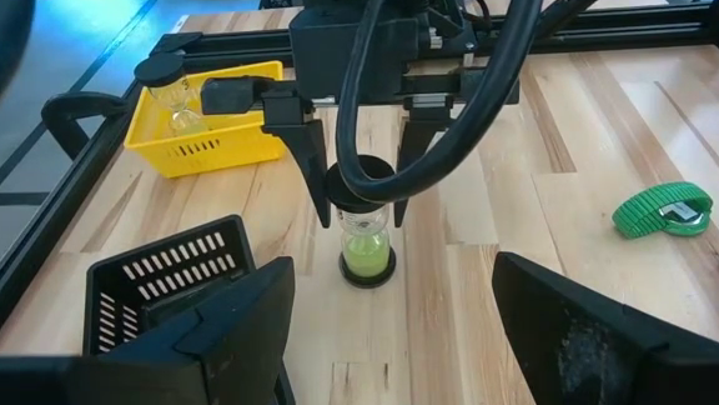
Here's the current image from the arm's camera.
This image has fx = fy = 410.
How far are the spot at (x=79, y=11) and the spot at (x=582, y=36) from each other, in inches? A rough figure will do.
144
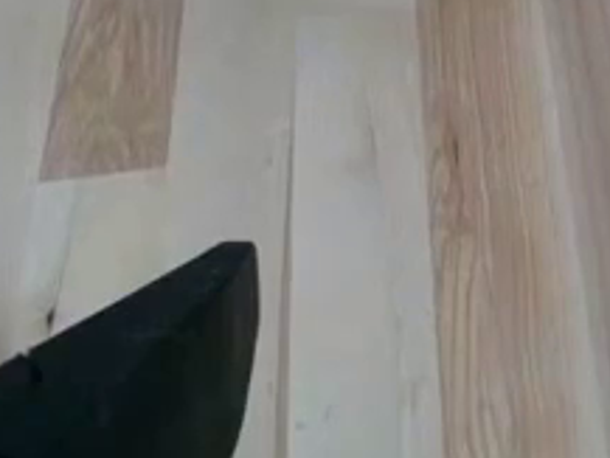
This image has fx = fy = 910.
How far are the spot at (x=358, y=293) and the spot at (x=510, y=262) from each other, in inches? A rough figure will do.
2
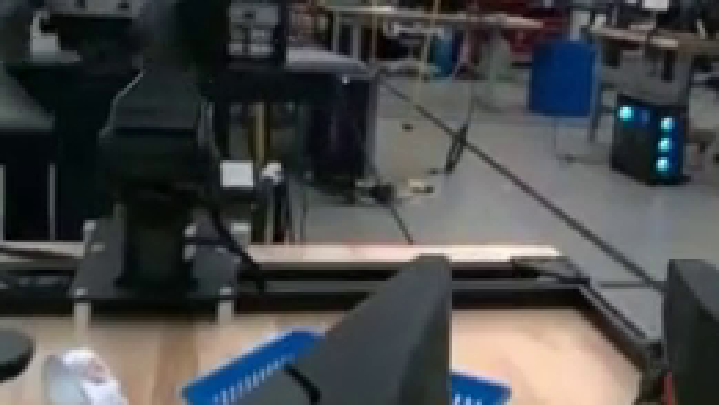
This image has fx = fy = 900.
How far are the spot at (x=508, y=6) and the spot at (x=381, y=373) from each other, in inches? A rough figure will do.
217
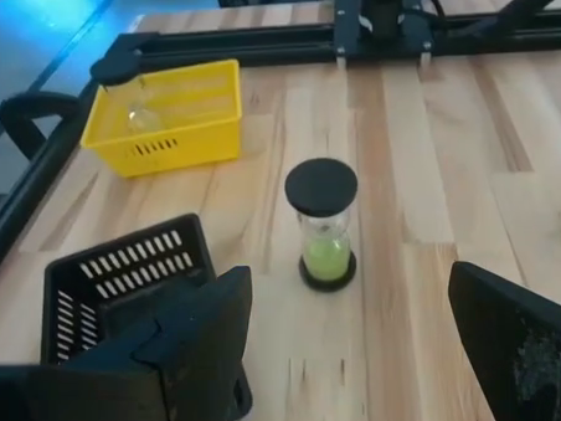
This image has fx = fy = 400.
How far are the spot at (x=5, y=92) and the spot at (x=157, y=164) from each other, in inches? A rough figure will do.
100
